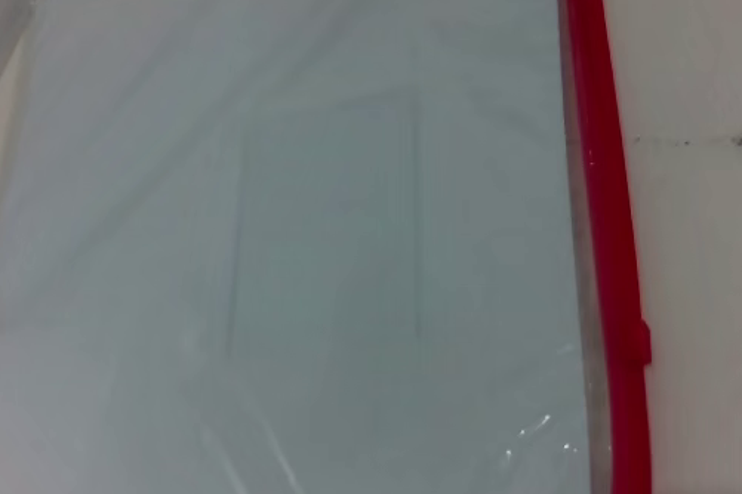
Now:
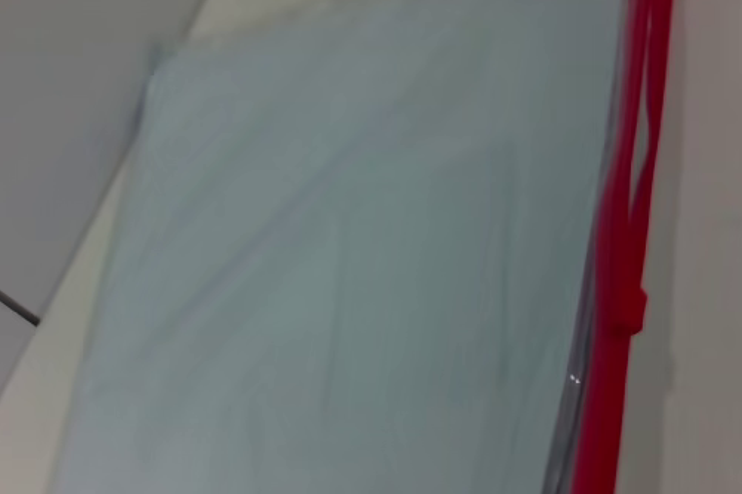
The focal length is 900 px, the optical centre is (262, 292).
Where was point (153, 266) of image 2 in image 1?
[28, 195]
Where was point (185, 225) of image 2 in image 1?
[62, 154]
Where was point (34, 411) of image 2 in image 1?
out of view
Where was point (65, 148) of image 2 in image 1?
out of view
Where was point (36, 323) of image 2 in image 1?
out of view
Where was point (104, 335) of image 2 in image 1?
out of view
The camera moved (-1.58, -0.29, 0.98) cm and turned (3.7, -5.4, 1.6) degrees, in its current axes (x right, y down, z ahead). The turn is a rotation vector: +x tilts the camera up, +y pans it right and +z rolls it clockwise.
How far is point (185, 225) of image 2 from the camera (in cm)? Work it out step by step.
Same point in image 1: (62, 154)
Lens distortion: small
Corrected for the turn = (62, 154) rotated by (-3.7, 5.4, -1.6) degrees = (148, 219)
Disparity in x = 148 - 185 = -37 px
Pixels from centre = 148 - 262 = -114 px
Depth = (focal length × move right - pixels from centre × move ahead) / disparity = (900 × (-1.58) - (-114) × 0.98) / (-37) = (-1422 - (-111.72)) / (-37) = -1310.28 / (-37) = 35.4 cm
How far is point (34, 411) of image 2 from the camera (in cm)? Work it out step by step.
Same point in image 1: out of view, so can't triangulate
Depth by eye ≈ 35.3 cm
